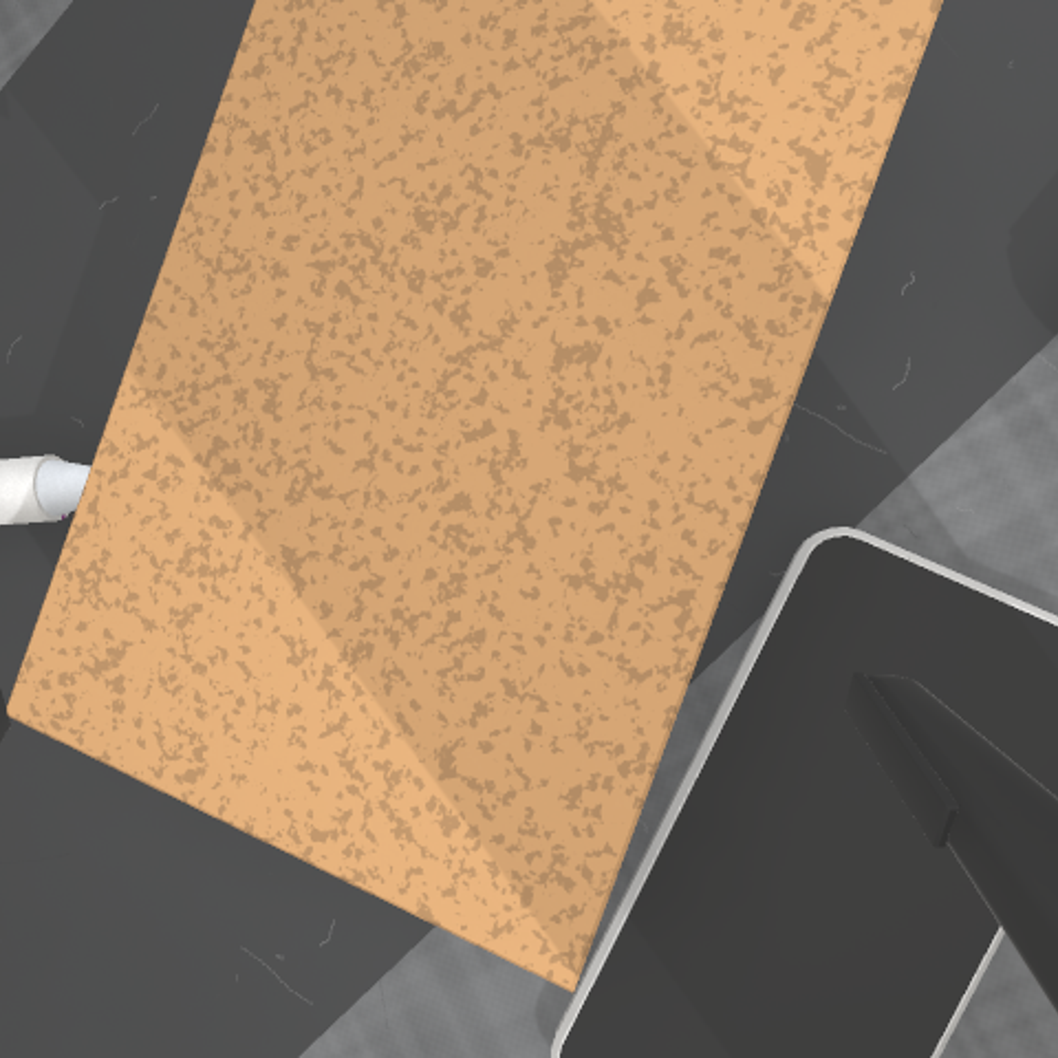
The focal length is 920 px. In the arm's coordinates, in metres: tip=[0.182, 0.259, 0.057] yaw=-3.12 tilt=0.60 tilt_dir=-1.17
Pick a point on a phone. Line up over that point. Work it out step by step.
Phone: at (814, 836)
Going straight down, the gripper lands at: (514, 657)
Offset right in the image ≈ 0.056 m
Offset up in the image ≈ -0.041 m
Image right, in the arm's axes = (cos(yaw), sin(yaw)) = (cos(-3.12), sin(-3.12)) = (-1.000, -0.022)
Image up, in the arm's axes = (-sin(yaw), cos(yaw)) = (0.022, -1.000)
Move = offset right × image right + offset up × image up = 0.056 × (-1.000, -0.022) + (-0.041) × (0.022, -1.000) = (-0.057, 0.040) m
New position = tip + move = (0.182, 0.259) + (-0.057, 0.040) = (0.125, 0.299) m
Length of the move = √((-0.057)² + 0.040²) = 0.070 m
Lined up before the move (within 0.02 m)? 0.070 ≥ 0.02, so no
